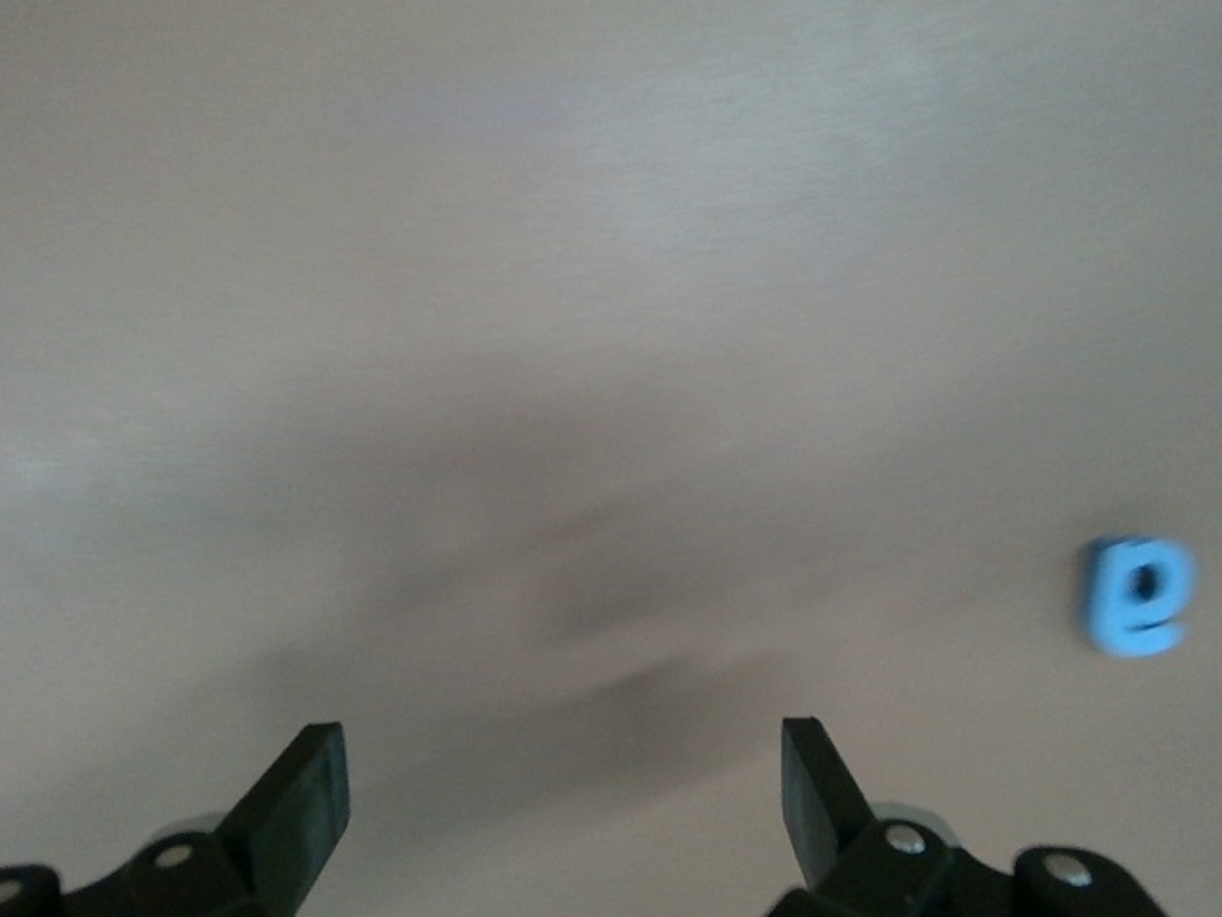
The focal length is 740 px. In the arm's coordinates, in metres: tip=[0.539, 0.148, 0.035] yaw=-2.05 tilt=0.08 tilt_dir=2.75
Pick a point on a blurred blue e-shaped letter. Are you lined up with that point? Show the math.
Blurred blue e-shaped letter: pixel (1140, 597)
Where the gripper would land: (573, 650)
Offset right in the picture: about 0.160 m
Offset up in the picture: about 0.011 m
Picture right, in the arm's axes = (cos(yaw), sin(yaw)) = (cos(-2.05), sin(-2.05)) = (-0.461, -0.887)
Picture up, in the arm's axes = (-sin(yaw), cos(yaw)) = (0.887, -0.461)
Move = offset right * picture right + offset up * picture up = 0.160 * (-0.461, -0.887) + 0.011 * (0.887, -0.461) = (-0.064, -0.147) m
New position = tip + move = (0.539, 0.148) + (-0.064, -0.147) = (0.475, 0.001) m
Distance to move = sqrt((-0.064)^2 + (-0.147)^2) = 0.160 m
Lined up (within 0.02 m)? 0.160 >= 0.02, so no
